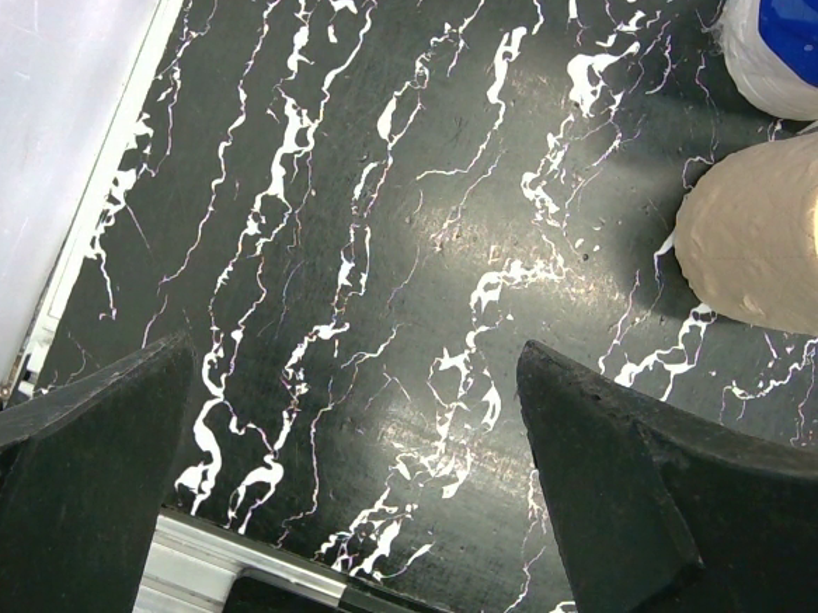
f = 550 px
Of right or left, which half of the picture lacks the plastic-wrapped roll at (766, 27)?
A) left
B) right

A

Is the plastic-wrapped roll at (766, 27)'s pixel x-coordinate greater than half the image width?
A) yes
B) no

A

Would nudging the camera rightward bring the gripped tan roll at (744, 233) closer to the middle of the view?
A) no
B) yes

B

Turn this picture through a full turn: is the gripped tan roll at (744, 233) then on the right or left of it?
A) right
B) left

A

